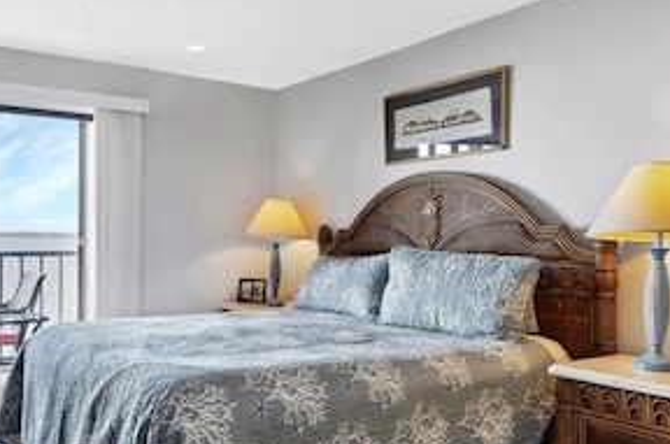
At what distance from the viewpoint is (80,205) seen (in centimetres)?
464

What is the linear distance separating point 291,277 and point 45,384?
99.7 inches

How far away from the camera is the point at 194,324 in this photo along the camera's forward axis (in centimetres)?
337

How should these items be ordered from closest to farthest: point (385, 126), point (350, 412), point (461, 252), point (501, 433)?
point (350, 412) → point (501, 433) → point (461, 252) → point (385, 126)

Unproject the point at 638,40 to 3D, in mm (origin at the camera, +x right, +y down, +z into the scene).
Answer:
(1331, -800, 3242)

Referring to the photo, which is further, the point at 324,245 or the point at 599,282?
the point at 324,245

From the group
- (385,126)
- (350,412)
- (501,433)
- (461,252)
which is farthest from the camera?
(385,126)

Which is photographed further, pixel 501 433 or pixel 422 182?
pixel 422 182

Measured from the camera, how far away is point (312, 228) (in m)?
5.04

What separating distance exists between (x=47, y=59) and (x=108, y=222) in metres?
1.13

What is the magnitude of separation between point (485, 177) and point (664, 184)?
4.07 ft

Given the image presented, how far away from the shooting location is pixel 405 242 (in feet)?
13.7

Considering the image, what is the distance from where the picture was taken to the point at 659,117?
3152 millimetres

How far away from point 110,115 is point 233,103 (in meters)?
1.03

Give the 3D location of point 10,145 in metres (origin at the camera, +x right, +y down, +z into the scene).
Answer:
(-2.30, -0.54, 4.56)

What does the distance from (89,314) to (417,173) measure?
7.87 ft

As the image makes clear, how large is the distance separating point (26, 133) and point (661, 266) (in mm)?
4039

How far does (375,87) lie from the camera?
15.1ft

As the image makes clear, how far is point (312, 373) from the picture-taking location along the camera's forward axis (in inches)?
90.5

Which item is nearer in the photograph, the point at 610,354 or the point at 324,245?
the point at 610,354

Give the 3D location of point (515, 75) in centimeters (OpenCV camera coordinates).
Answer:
(92, -76, 374)

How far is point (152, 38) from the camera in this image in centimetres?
403

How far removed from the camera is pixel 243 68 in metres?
4.78
